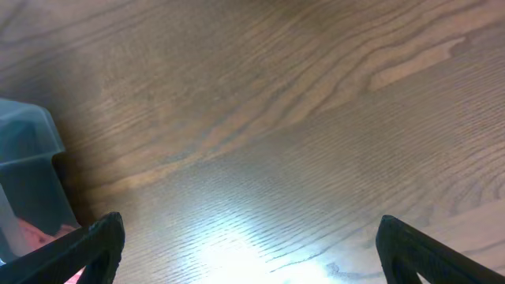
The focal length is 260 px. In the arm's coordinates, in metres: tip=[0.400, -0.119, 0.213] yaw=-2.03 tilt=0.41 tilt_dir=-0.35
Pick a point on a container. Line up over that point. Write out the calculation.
Container: pixel (37, 219)
Going straight down, the gripper lands at: (259, 164)
Offset right in the image ≈ -0.229 m
Offset up in the image ≈ -0.053 m
Image right, in the arm's axes = (cos(yaw), sin(yaw)) = (cos(-2.03), sin(-2.03)) = (-0.443, -0.896)
Image up, in the arm's axes = (-sin(yaw), cos(yaw)) = (0.896, -0.443)
Move = offset right × image right + offset up × image up = -0.229 × (-0.443, -0.896) + (-0.053) × (0.896, -0.443) = (0.054, 0.229) m
Target = tip + move = (0.400, -0.119) + (0.054, 0.229) = (0.454, 0.110) m
Length of the move = √(0.054² + 0.229²) = 0.235 m
Lined up to begin with (within 0.02 m)? 0.235 ≥ 0.02, so no
